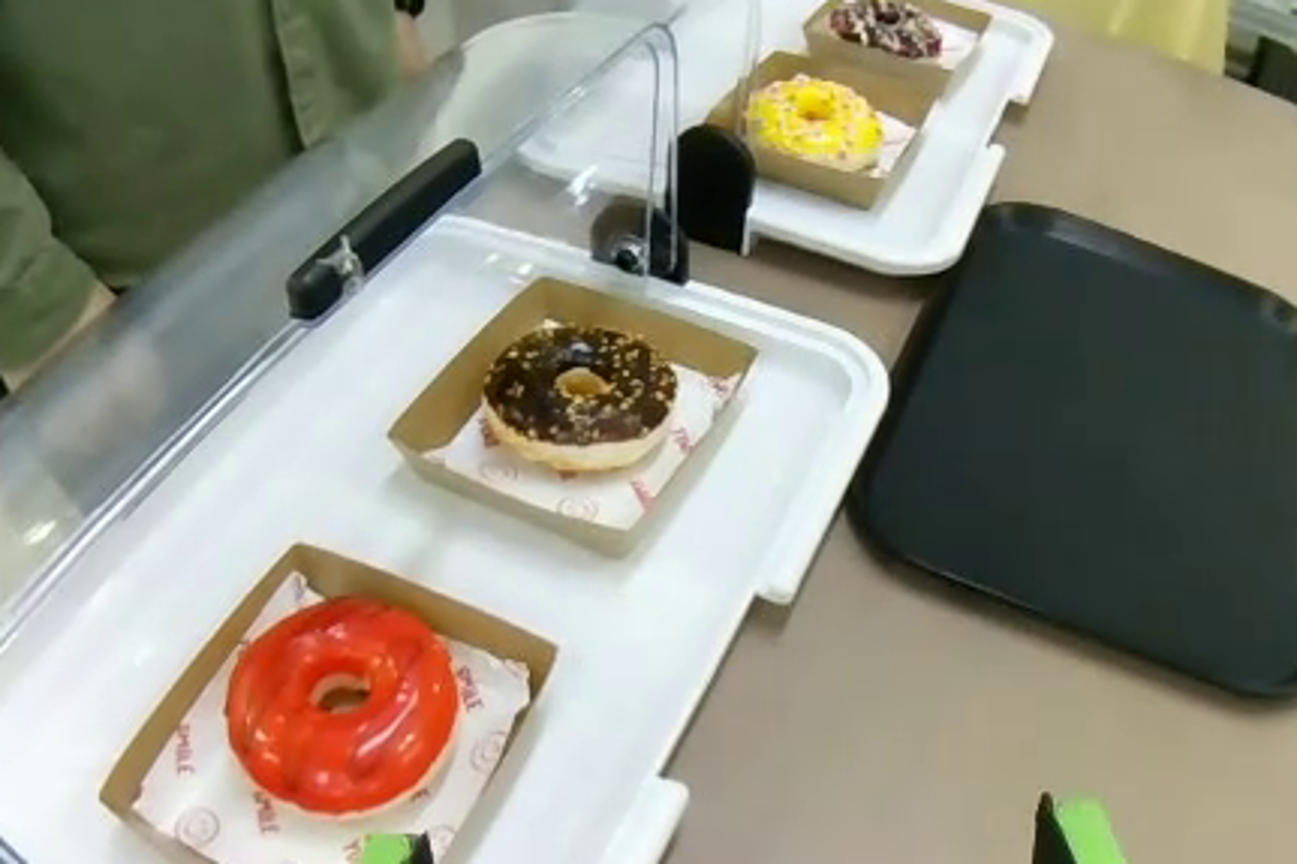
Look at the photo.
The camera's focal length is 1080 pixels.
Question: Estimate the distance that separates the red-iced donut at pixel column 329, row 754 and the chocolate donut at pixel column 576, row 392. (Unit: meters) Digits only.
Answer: 0.219

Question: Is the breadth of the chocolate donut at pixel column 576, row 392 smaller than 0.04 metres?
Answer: No

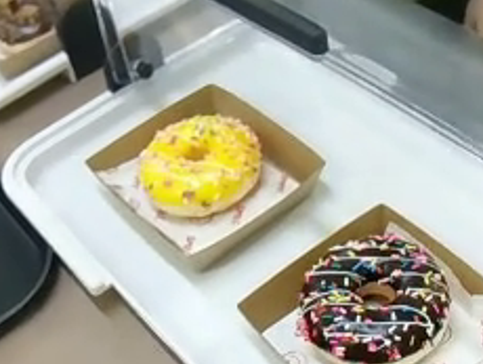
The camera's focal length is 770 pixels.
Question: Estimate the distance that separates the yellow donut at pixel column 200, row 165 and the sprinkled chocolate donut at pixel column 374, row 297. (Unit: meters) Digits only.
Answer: 0.161

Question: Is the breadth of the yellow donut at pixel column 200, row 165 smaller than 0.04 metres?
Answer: No

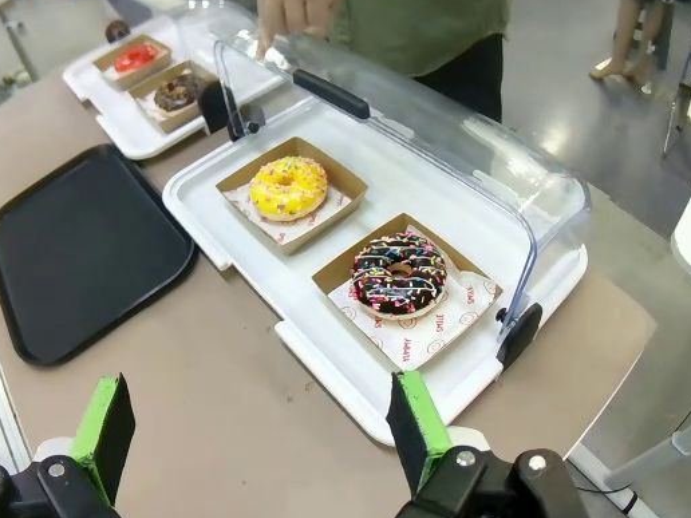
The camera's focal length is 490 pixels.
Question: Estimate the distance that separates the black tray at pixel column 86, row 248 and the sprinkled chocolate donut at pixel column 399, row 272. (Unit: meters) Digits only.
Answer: 0.411

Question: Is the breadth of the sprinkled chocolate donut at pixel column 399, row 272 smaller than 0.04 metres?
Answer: No

